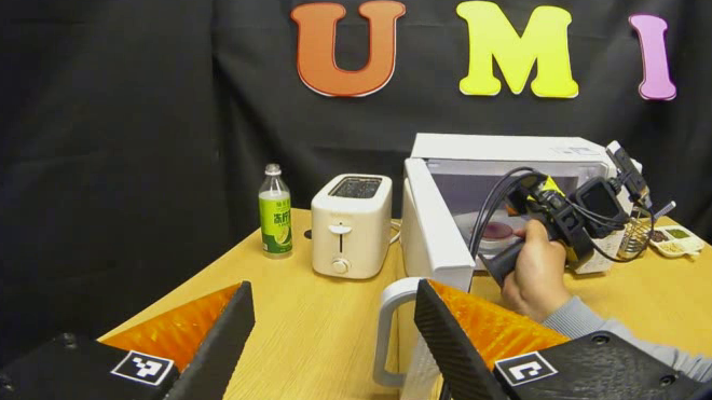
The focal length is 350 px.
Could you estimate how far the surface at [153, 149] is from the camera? The surface at [153, 149] sits 0.771 meters from the camera.
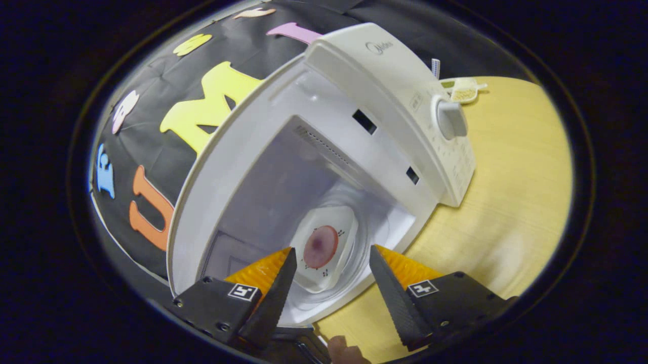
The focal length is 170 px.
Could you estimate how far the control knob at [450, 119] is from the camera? The control knob at [450, 119] sits 0.102 meters from the camera.
